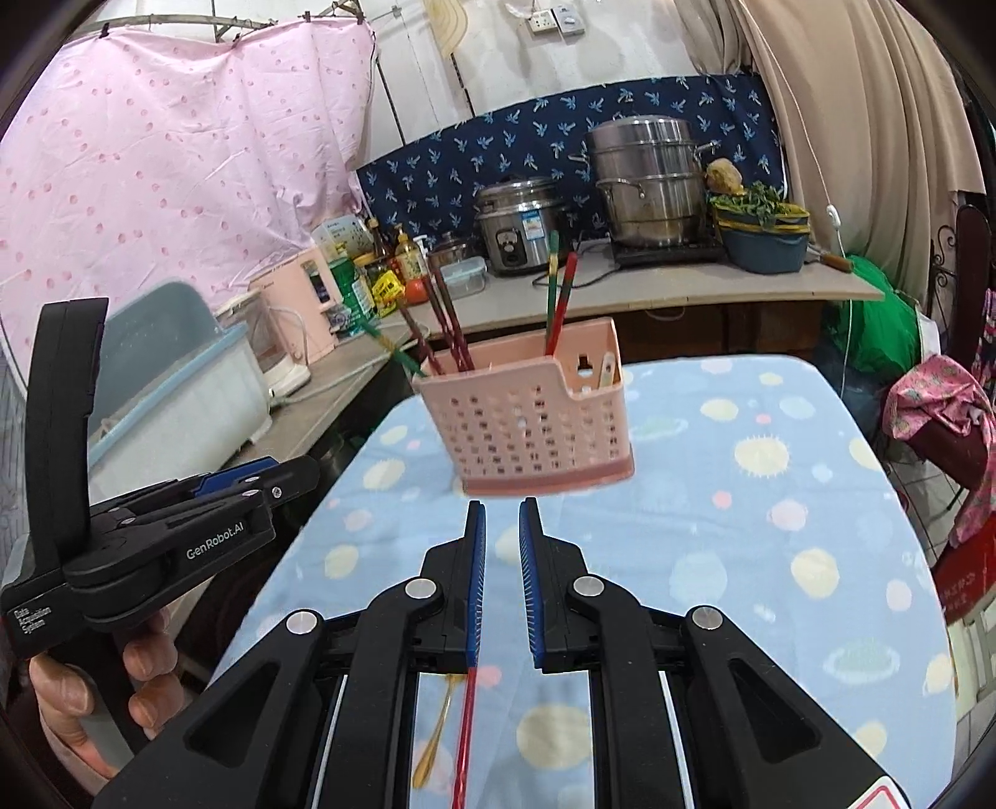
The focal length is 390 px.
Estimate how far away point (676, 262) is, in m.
0.802
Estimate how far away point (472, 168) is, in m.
1.087
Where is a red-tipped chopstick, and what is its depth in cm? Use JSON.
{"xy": [572, 259], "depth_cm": 30.5}
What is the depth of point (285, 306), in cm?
72.0
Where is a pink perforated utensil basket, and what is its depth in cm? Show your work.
Position in the image: (530, 422)
Edges: (439, 433), (623, 396)
Size in the image = sqrt((623 - 439)**2 + (433 - 396)**2) = 188 px
Physical size ~ 17.7 cm
Distance from the camera = focal length * physical size / size in the image = 390 * 17.7 / 188 = 36.7 cm
